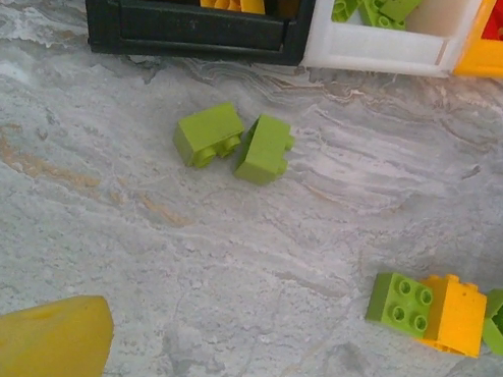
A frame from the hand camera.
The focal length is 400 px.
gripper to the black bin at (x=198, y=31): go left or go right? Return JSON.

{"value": "left"}

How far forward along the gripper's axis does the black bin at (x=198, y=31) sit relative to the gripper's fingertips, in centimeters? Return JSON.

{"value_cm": 16.3}

